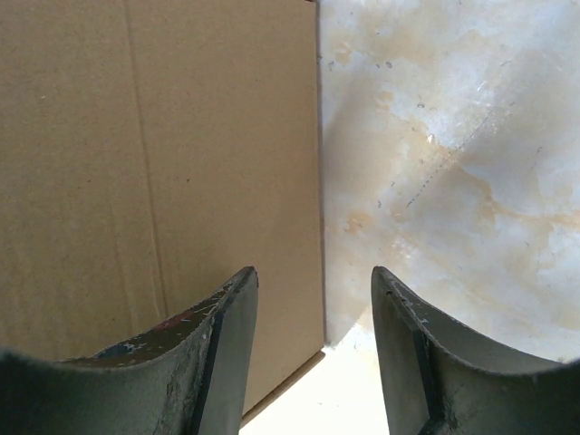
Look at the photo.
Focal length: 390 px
**Question:** Depth reading at the wall @ (121, 136) (centimetres)? A rough figure will do.
**Answer:** 12 cm.

**Question:** Depth reading at the spot at pixel (529, 79) (centimetres)? A rough figure will do.
**Answer:** 13 cm.

**Question:** Depth reading at the spot at pixel (234, 191) (centimetres)? A rough figure will do.
**Answer:** 15 cm.

**Question:** Depth reading at the spot at pixel (25, 184) (centimetres)? A rough figure will do.
**Answer:** 10 cm.

